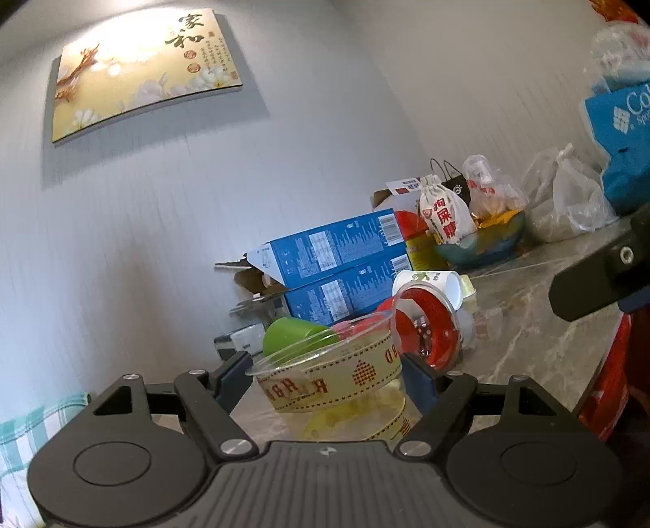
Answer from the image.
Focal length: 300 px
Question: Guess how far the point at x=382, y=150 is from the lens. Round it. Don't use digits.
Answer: forty-two inches

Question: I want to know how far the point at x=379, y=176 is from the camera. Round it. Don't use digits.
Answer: forty-one inches

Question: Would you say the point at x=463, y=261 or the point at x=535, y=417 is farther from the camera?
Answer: the point at x=463, y=261

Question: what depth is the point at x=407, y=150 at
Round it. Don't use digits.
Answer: forty-four inches

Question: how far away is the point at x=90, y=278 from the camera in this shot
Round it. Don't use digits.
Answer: twenty-five inches

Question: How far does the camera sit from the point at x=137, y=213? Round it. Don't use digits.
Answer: twenty-eight inches

